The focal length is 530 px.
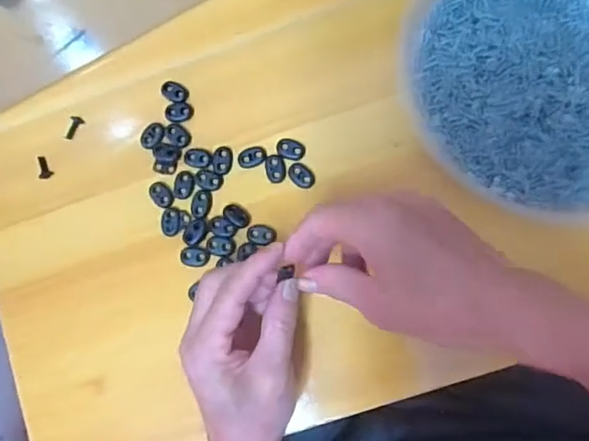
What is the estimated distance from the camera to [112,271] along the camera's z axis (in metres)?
0.443

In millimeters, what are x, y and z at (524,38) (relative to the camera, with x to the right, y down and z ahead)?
(159, -127, 369)

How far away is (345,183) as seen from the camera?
1.316 feet

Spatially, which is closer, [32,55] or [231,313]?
[231,313]

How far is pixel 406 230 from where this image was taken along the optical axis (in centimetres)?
29.0

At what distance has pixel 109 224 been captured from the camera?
44.6 cm

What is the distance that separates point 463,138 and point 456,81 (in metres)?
0.042

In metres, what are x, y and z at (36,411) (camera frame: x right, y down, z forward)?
(-0.199, 0.147, 0.410)

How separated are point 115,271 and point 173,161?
0.107 meters

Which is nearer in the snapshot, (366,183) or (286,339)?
(286,339)

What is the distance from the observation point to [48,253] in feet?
1.420

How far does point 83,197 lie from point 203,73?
14.3cm

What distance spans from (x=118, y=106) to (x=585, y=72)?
350 millimetres

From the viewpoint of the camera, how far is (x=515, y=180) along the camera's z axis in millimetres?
374

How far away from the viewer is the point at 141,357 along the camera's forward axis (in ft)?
1.398

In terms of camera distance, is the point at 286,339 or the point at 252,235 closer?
the point at 286,339

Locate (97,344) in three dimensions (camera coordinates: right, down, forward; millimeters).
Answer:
(-159, 100, 429)

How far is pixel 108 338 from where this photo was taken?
1.412ft

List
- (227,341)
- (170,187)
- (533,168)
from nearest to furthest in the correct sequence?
1. (227,341)
2. (533,168)
3. (170,187)

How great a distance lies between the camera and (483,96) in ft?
1.229

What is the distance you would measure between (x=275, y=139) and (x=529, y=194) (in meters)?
0.189

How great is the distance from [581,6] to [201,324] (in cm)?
34.1

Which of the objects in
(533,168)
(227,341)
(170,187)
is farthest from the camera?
(170,187)
